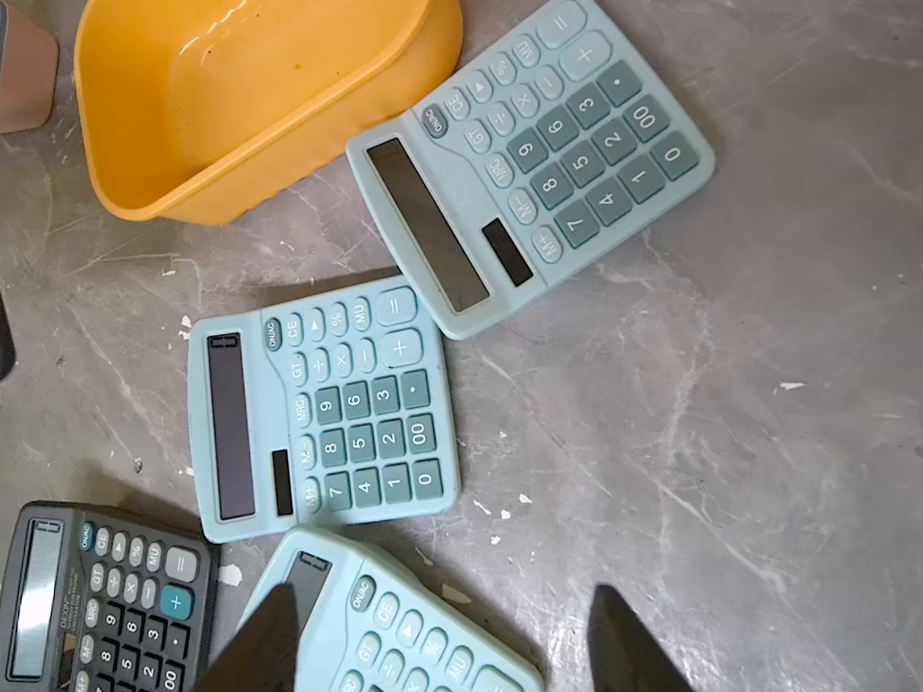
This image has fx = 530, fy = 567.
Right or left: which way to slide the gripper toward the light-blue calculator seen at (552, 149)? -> right
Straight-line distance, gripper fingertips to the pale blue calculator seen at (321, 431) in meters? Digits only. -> 0.212
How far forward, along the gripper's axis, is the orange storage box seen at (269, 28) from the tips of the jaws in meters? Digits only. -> 0.348
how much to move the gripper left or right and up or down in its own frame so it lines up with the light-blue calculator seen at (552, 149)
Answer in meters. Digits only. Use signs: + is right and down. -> 0.061, -0.037
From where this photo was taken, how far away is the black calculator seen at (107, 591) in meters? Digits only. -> 0.349
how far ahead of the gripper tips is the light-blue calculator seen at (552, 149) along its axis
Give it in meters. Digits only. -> 0.207
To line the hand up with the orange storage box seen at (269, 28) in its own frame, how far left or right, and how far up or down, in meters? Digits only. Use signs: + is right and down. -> -0.112, -0.088
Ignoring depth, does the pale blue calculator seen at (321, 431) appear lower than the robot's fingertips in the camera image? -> no
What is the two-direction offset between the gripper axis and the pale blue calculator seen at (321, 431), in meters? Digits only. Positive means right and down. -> -0.061, 0.102
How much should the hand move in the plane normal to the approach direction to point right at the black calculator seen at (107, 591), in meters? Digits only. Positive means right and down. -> -0.212, 0.222
